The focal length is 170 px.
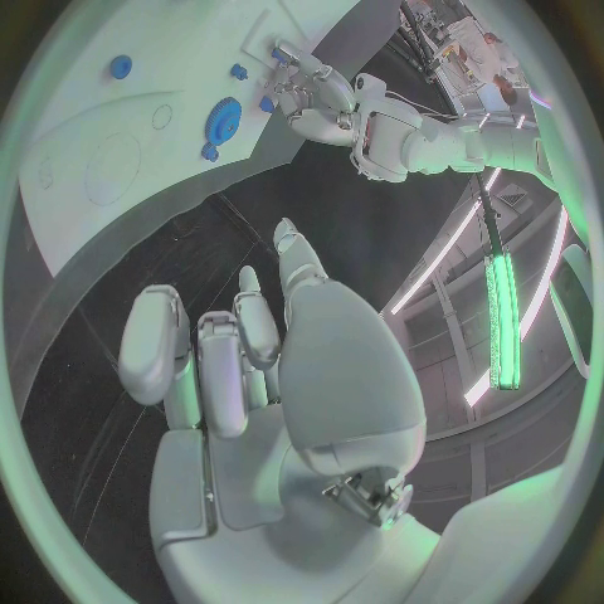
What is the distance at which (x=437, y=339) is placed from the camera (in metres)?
2.243

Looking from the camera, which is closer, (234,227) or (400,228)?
(234,227)

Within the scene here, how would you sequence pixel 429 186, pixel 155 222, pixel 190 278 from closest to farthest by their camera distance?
pixel 155 222
pixel 190 278
pixel 429 186

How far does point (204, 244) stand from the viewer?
67.7 centimetres

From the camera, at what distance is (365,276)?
115.9cm

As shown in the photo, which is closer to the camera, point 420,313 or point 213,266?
point 213,266

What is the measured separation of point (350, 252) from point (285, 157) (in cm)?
66.2

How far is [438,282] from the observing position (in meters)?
2.283

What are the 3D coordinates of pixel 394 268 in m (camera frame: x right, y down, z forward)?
(0.738, -0.199, 1.148)

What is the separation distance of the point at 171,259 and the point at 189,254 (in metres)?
0.080

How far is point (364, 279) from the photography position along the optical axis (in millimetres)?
1171

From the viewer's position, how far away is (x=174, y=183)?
0.597 ft

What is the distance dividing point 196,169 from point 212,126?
7.1 cm

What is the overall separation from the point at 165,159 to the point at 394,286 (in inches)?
56.14

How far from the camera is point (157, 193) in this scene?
0.164 metres

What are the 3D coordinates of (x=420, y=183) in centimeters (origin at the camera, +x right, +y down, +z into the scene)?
(85.5, -65.3, 87.4)

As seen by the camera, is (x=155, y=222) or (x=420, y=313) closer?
(x=155, y=222)

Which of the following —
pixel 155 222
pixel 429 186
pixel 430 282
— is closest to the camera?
pixel 155 222

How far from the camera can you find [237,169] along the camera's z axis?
330 millimetres

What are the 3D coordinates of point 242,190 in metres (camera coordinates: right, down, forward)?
(-0.269, -0.441, 0.751)

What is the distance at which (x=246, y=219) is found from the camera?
0.789 meters

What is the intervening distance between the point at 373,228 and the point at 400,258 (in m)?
0.327

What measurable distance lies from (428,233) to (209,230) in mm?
1472
